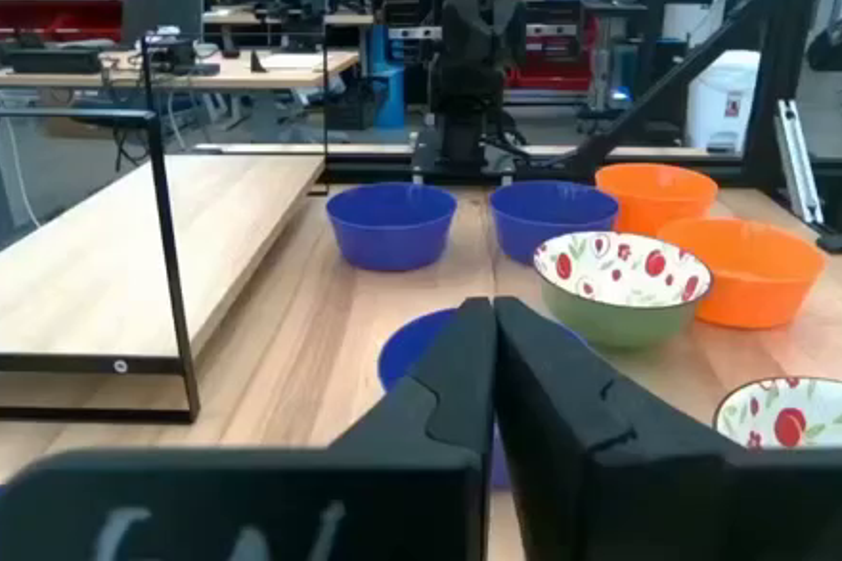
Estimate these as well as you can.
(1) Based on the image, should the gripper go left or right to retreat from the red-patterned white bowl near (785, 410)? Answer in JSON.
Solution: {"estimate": "left"}
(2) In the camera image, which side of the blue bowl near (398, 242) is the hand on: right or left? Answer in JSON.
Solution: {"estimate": "right"}
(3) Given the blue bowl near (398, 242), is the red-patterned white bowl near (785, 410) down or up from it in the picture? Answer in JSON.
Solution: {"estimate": "down"}
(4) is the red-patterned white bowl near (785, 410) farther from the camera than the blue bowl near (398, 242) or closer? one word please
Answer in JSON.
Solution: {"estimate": "closer"}
